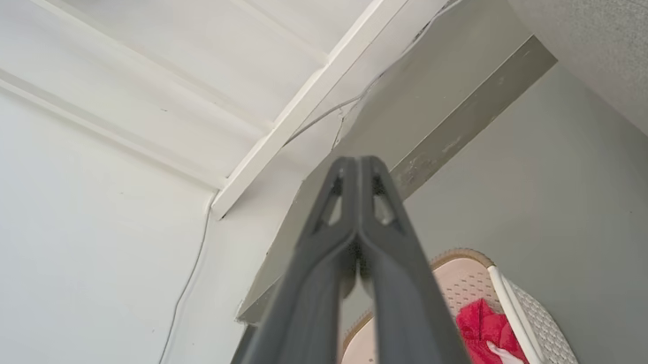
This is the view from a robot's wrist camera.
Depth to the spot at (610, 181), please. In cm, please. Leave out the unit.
50.3
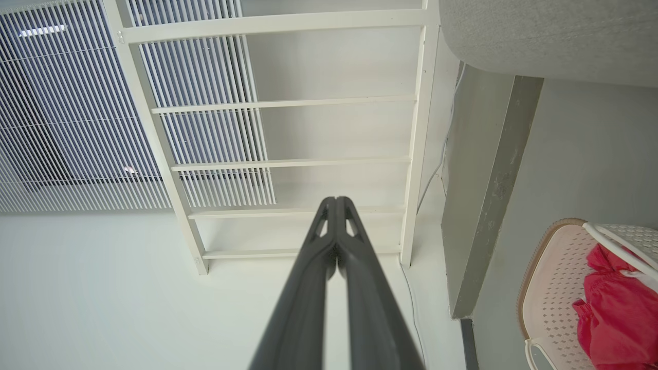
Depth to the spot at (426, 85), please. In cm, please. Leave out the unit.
70.4
